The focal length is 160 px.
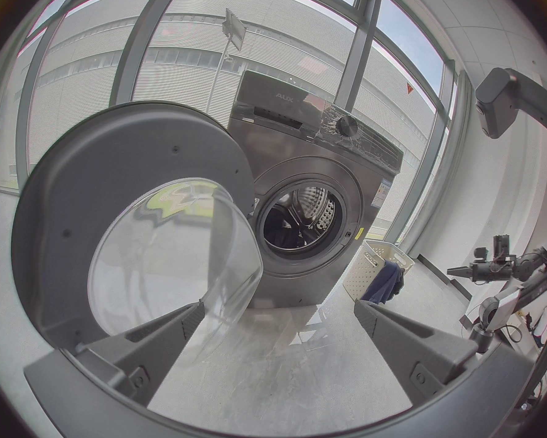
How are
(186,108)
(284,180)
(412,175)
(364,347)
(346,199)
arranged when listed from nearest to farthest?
(186,108) < (284,180) < (346,199) < (364,347) < (412,175)

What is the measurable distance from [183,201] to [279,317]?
27.81 inches

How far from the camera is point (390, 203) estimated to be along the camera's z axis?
1698 mm

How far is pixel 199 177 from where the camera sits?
0.20 m

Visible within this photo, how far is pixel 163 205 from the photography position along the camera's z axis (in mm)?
158

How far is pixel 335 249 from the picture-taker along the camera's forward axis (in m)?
0.60

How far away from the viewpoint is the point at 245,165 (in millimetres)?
281

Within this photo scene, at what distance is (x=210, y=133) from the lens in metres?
0.17

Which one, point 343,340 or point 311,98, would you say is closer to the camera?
point 311,98

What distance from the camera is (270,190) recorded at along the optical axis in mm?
436

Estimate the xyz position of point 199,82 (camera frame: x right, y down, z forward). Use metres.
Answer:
(-0.473, -0.867, 0.773)

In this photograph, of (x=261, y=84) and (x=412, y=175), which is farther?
(x=412, y=175)

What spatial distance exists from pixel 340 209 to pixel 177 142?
50.9 cm

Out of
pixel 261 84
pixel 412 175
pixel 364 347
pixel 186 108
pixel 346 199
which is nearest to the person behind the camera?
pixel 186 108

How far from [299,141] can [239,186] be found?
204mm

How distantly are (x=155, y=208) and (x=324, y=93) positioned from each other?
4.309 feet

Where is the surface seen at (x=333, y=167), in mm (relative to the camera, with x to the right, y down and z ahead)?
(174, -150, 438)

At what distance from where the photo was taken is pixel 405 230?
1.72 meters

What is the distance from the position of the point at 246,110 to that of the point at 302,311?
86.0 cm

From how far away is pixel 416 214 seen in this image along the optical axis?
5.412 ft

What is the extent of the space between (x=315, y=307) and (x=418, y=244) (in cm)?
192.8

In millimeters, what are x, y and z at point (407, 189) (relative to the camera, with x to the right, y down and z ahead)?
(1725, -393, 1669)

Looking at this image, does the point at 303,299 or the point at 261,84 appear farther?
the point at 303,299
